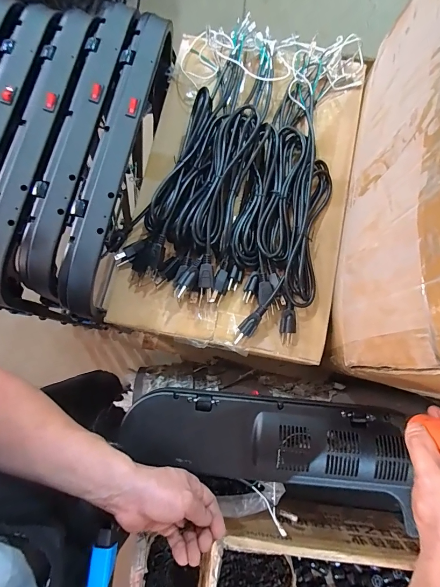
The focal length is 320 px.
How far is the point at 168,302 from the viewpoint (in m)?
0.509

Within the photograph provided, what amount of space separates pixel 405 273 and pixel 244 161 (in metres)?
0.303

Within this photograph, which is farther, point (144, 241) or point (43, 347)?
point (43, 347)

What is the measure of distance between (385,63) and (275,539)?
2.491ft

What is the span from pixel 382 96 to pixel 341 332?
0.353 m

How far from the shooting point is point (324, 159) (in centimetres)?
55.6

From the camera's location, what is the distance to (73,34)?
1.557 feet

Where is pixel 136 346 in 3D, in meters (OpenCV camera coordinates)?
(-0.362, 0.231, 1.405)

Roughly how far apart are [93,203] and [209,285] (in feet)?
0.627

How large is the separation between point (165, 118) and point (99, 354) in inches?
42.69

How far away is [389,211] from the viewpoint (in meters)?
0.374

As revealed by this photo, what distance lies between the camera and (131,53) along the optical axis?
1.509 ft

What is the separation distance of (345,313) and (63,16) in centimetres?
60.3

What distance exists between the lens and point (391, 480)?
1.521 ft

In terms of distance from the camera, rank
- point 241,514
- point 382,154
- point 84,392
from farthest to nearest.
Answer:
point 84,392 > point 241,514 > point 382,154

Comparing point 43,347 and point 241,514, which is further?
point 43,347

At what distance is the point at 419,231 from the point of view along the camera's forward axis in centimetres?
30.5

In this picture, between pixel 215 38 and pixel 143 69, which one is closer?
pixel 143 69

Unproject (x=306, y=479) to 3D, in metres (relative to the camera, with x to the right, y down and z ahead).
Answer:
(0.126, 0.269, 0.468)

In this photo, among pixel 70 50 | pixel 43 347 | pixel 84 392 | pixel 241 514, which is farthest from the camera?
pixel 43 347

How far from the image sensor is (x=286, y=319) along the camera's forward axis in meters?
0.477

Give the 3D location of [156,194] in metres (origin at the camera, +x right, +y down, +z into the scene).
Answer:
(-0.097, -0.152, 0.494)

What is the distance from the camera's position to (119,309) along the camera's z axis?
1.634ft
